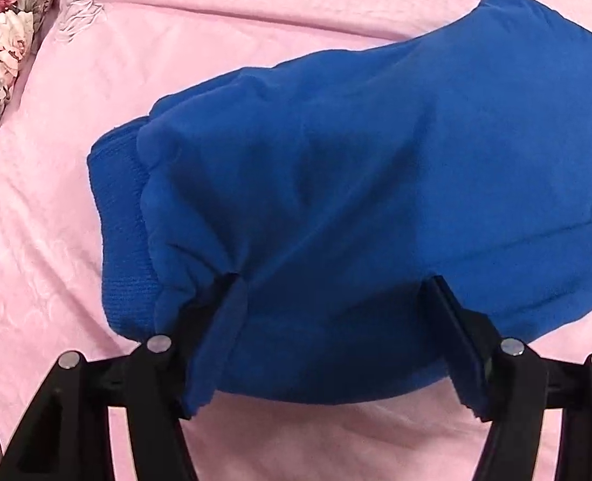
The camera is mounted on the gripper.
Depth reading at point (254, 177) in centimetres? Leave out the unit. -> 10.4
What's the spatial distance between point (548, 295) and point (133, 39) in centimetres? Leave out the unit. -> 30.7
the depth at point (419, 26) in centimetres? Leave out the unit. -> 18.2
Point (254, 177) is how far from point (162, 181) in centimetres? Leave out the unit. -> 3.1
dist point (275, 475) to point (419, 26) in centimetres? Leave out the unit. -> 27.0
